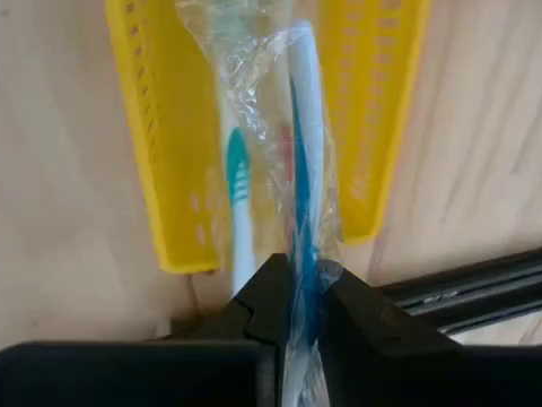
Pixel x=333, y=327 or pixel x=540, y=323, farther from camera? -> Pixel x=540, y=323.
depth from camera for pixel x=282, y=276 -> 8.7 cm.
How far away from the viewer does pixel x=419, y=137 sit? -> 24.0 cm.
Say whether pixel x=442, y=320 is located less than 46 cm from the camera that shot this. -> Yes.
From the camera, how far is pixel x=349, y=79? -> 17.6 cm.
